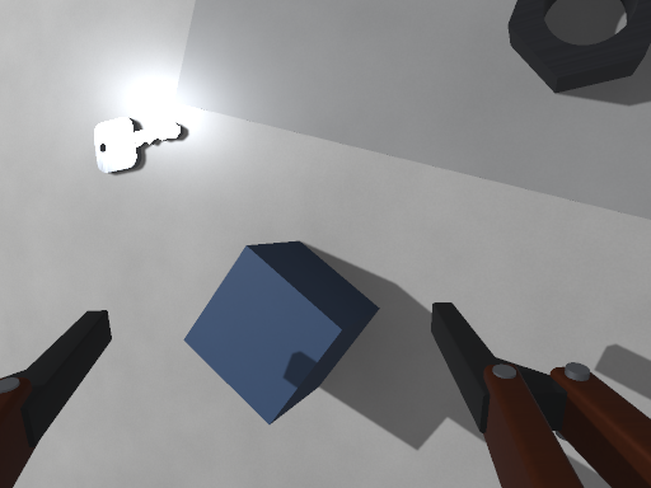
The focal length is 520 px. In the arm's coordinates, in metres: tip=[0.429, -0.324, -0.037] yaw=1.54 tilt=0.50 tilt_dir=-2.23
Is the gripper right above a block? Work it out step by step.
Block: at (279, 325)
Where the gripper would land: (303, 309)
Error right in the picture ≈ -0.009 m
Error up in the picture ≈ -0.005 m
Picture right, in the arm's axes = (cos(yaw), sin(yaw)) = (cos(1.54), sin(1.54)) = (0.031, 1.000)
Picture up, in the arm's axes = (-sin(yaw), cos(yaw)) = (-1.000, 0.031)
Move = error right × picture right + error up × picture up = -0.009 × (0.031, 1.000) + (-0.005) × (-1.000, 0.031) = (0.005, -0.009) m
Goal = tip + move = (0.429, -0.324) + (0.005, -0.009) = (0.434, -0.333) m
Length of the move = √(0.005² + (-0.009)²) = 0.010 m
Lined up (within 0.02 m)? 0.010 < 0.02, so yes
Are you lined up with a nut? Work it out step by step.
Nut: at (576, 60)
Where the gripper would land: (303, 309)
Error right in the picture ≈ 0.079 m
Error up in the picture ≈ 0.073 m
Picture right, in the arm's axes = (cos(yaw), sin(yaw)) = (cos(1.54), sin(1.54)) = (0.031, 1.000)
Picture up, in the arm's axes = (-sin(yaw), cos(yaw)) = (-1.000, 0.031)
Move = error right × picture right + error up × picture up = 0.079 × (0.031, 1.000) + 0.073 × (-1.000, 0.031) = (-0.071, 0.081) m
Goal = tip + move = (0.429, -0.324) + (-0.071, 0.081) = (0.358, -0.243) m
Length of the move = √((-0.071)² + 0.081²) = 0.108 m
Lined up (within 0.02 m)? 0.108 ≥ 0.02, so no
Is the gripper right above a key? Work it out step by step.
Key: at (127, 142)
Where the gripper would land: (303, 309)
Error right in the picture ≈ -0.103 m
Error up in the picture ≈ 0.065 m
Picture right, in the arm's axes = (cos(yaw), sin(yaw)) = (cos(1.54), sin(1.54)) = (0.031, 1.000)
Picture up, in the arm's axes = (-sin(yaw), cos(yaw)) = (-1.000, 0.031)
Move = error right × picture right + error up × picture up = -0.103 × (0.031, 1.000) + 0.065 × (-1.000, 0.031) = (-0.068, -0.101) m
Goal = tip + move = (0.429, -0.324) + (-0.068, -0.101) = (0.361, -0.425) m
Length of the move = √((-0.068)² + (-0.101)²) = 0.122 m
Lined up (within 0.02 m)? 0.122 ≥ 0.02, so no
